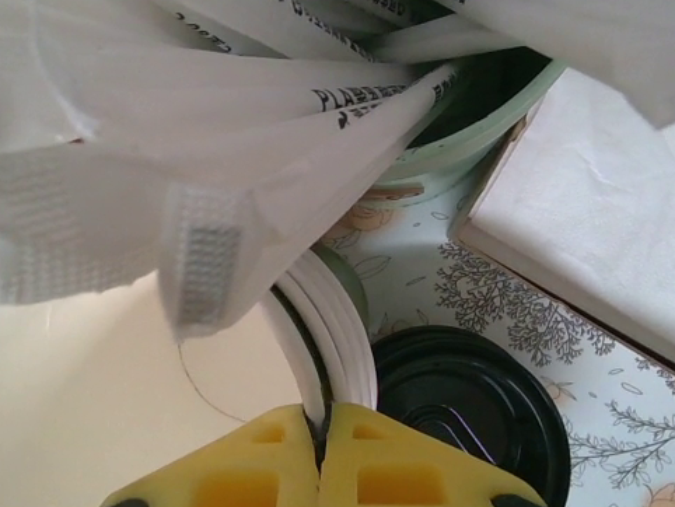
Report the depth value at the spot at pixel (135, 485).

Roughly 6.6 cm.

Guess how far the spot at pixel (507, 150) is from the lens.

Roughly 20.9 cm.

Please tell me whether the spot at pixel (53, 332) or the spot at pixel (363, 101) is farther from the camera.

The spot at pixel (53, 332).

Compare the spot at pixel (406, 108) with the spot at pixel (509, 485): which one is closer to the camera?

The spot at pixel (509, 485).

Compute the depth of the spot at pixel (125, 11) in camera coordinates.

Roughly 8.4 cm.

